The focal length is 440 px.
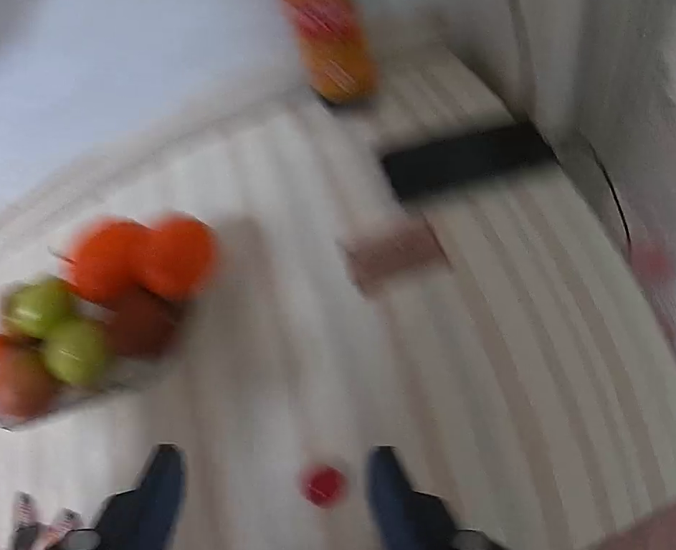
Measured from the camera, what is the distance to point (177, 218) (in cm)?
30.2

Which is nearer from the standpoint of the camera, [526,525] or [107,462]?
[526,525]

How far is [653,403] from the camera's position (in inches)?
9.69

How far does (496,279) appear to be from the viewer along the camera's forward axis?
12.38 inches

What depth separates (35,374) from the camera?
0.956 ft

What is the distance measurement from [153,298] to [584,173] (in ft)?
1.412

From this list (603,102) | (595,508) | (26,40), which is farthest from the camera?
(603,102)

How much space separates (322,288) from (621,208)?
0.339 m

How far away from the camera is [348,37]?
1.145 ft

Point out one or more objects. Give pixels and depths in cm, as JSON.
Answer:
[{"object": "counter", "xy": [492, 358], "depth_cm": 28.7}]

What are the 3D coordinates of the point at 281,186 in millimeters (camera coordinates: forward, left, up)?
(399, 50, 81)

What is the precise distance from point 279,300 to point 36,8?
34.2 centimetres

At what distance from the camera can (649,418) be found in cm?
24.2

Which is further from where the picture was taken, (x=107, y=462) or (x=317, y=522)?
(x=107, y=462)

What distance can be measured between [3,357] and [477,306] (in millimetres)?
381

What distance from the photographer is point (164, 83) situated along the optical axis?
396 millimetres

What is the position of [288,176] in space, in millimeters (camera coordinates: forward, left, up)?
(403, 44, 91)

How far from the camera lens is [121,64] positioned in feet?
1.174
